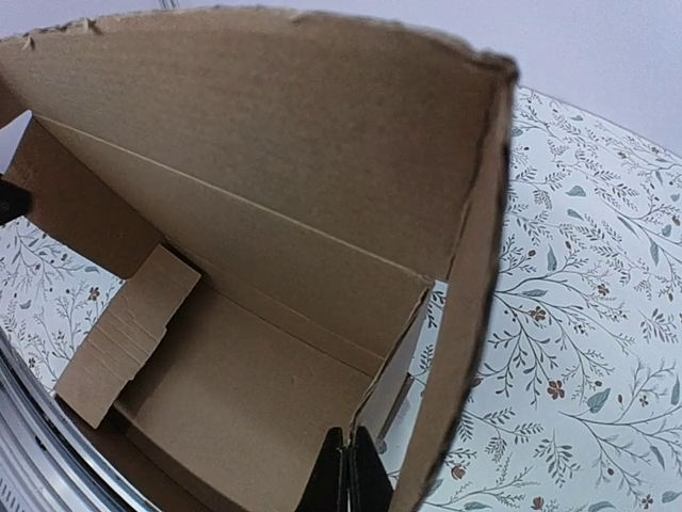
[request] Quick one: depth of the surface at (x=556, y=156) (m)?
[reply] Somewhere near 0.417 m.
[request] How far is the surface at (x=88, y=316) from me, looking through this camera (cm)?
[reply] That's 34.9 cm.
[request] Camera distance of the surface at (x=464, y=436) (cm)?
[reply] About 26.7 cm from the camera.
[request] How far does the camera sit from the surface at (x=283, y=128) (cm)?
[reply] Close to 8.3 cm.
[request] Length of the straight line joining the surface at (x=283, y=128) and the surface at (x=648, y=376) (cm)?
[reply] Close to 40.4 cm.
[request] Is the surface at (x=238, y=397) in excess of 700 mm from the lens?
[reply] no
